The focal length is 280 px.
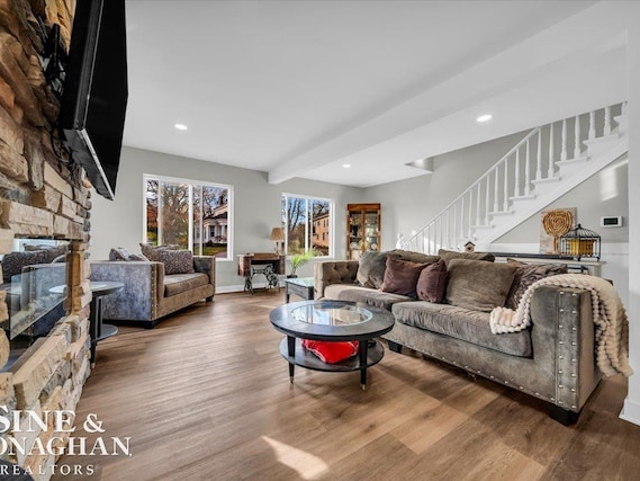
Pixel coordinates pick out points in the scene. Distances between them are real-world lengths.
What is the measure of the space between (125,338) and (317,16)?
10.8 ft

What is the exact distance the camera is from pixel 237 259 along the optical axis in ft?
18.1

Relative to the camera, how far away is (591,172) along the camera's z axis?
11.1 feet

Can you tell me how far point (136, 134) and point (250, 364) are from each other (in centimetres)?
359

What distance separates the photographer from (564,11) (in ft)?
6.22

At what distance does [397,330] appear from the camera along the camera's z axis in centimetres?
257

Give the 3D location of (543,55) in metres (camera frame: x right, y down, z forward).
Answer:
(1.59, -1.31, 2.06)

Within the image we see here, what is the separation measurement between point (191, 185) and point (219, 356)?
366 cm

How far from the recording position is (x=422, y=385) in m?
2.01

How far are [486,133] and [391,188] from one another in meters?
3.11

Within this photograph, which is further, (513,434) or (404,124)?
(404,124)

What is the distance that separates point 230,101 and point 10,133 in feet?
8.28

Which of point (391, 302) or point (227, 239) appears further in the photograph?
point (227, 239)

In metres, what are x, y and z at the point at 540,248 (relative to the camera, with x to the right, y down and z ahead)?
(3.01, 0.11, 3.96)

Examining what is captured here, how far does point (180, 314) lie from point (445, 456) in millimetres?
3406

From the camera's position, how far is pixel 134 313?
125 inches

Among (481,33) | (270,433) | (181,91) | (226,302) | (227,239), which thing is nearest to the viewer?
(270,433)

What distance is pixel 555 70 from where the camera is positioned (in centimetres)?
214

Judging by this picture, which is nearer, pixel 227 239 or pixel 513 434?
pixel 513 434

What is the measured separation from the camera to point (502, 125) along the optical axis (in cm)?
350

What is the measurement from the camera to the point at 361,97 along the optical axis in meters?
2.98

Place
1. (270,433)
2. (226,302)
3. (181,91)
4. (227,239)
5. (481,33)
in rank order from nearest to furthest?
1. (270,433)
2. (481,33)
3. (181,91)
4. (226,302)
5. (227,239)

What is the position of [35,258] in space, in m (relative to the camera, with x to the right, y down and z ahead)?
(-1.29, 0.08, 1.25)
